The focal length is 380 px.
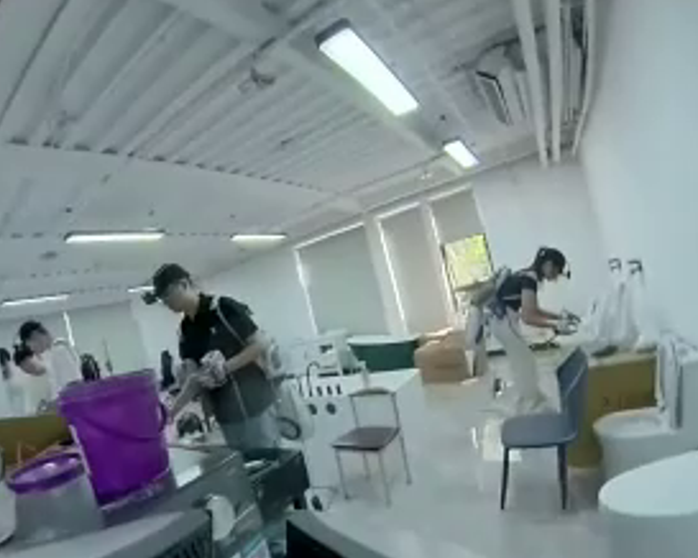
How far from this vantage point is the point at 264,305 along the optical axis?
16.048 ft

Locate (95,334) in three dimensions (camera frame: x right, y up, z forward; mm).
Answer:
(-3179, -654, 4170)

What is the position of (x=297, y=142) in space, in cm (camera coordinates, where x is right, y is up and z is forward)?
(-44.6, 129.2, 356.4)

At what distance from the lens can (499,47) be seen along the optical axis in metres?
2.641

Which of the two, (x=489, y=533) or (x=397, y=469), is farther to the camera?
(x=397, y=469)

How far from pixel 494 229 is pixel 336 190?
1.918m

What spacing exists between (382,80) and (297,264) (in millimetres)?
2851

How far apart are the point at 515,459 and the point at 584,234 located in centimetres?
287.9

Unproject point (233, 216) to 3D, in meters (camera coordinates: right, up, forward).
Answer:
(-1.397, 0.800, 4.635)

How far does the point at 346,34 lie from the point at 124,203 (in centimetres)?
290.4

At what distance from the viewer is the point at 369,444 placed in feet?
7.463

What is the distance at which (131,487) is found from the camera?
45.2cm

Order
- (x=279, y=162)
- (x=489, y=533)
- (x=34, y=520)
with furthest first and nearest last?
(x=279, y=162) → (x=489, y=533) → (x=34, y=520)

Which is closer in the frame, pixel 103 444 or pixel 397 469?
pixel 103 444

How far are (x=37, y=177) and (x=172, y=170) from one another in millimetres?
1162

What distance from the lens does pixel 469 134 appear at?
161.98 inches

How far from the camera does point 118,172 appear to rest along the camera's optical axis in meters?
2.839

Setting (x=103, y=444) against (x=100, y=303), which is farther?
(x=100, y=303)

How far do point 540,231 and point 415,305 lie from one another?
1.671 m

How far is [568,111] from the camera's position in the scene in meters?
3.524

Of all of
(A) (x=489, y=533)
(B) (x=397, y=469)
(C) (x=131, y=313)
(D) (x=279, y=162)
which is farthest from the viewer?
(C) (x=131, y=313)

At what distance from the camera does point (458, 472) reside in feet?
8.111

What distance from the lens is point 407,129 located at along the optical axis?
342.2 centimetres
